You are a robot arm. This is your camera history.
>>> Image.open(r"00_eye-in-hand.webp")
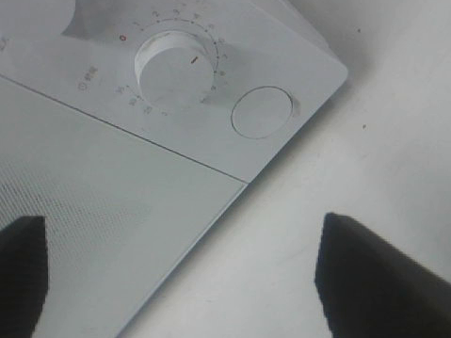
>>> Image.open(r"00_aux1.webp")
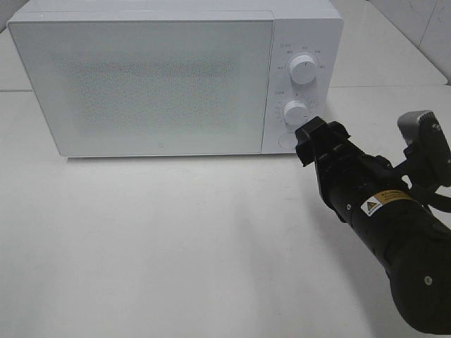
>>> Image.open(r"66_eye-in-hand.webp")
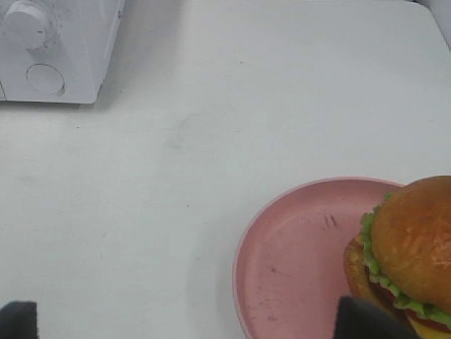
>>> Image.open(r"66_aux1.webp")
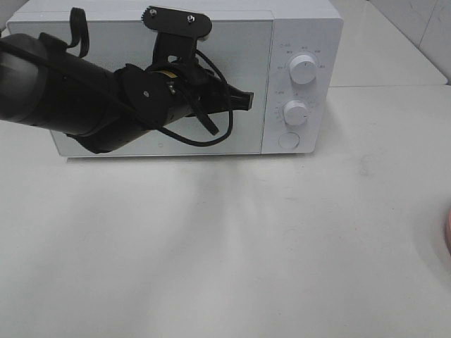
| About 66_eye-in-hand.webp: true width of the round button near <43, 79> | 3 cm |
